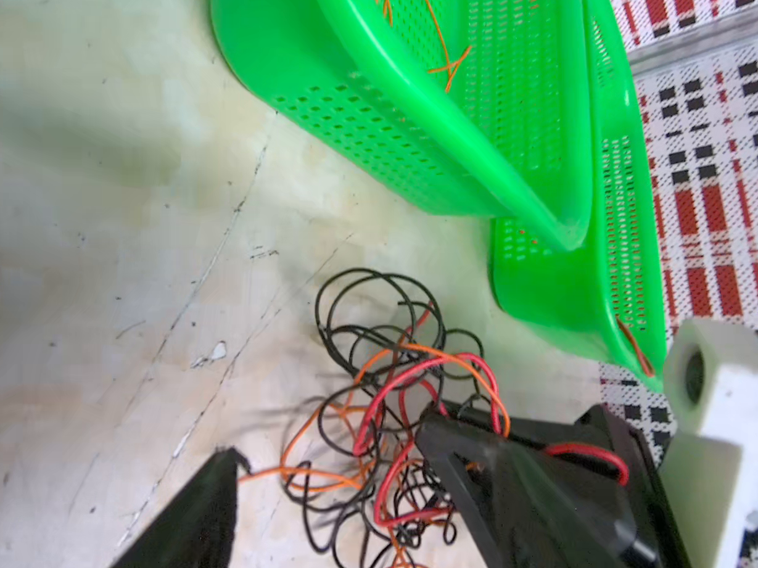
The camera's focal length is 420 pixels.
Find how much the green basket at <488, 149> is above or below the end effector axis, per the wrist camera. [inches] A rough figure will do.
up by 2 inches
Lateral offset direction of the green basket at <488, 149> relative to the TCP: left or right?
right
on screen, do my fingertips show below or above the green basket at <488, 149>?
below
